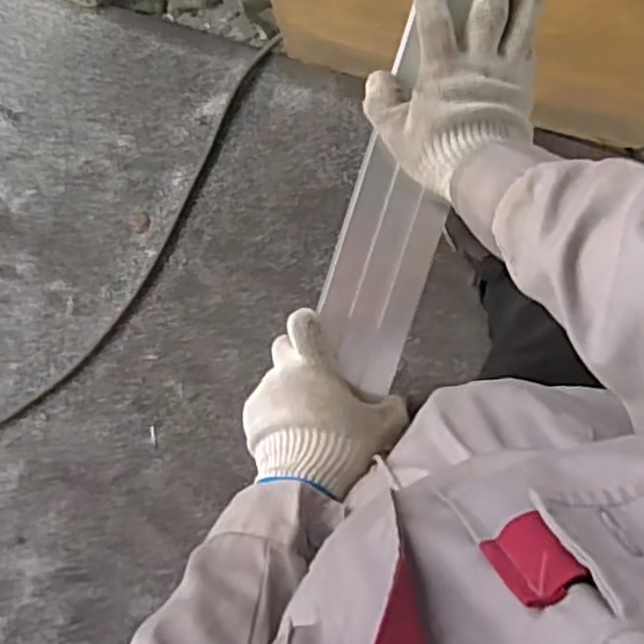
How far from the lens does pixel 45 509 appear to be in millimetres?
1457

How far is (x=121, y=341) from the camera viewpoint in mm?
1428

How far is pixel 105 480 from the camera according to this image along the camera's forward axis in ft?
4.790

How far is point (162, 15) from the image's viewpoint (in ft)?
4.428

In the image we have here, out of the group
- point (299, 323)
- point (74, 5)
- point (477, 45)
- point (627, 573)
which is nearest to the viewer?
point (627, 573)

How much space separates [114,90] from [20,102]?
0.199 metres

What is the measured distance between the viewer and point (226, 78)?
4.490 ft

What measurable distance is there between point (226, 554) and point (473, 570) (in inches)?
10.58

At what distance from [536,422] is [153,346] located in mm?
1018

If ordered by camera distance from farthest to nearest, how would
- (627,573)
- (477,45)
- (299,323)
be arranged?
(299,323) > (477,45) > (627,573)

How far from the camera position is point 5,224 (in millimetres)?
1410

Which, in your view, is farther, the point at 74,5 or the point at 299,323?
the point at 74,5

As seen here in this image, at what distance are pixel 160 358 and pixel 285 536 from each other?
95.9cm

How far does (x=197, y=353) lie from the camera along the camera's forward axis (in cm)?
143.5

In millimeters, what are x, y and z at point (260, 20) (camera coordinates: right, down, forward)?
(-122, -591, 1340)

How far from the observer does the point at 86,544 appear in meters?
1.457

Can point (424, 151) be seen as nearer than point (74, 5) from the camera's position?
Yes

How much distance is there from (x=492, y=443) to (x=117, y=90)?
1148mm

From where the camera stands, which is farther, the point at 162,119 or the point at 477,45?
the point at 162,119

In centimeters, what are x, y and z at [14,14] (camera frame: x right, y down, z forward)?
(-62.6, -62.4, 134.8)

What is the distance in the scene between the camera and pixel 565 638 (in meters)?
0.234

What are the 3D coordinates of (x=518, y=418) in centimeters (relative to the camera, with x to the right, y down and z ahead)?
(13.0, 6.1, 52.4)

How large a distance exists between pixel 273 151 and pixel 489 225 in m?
0.936
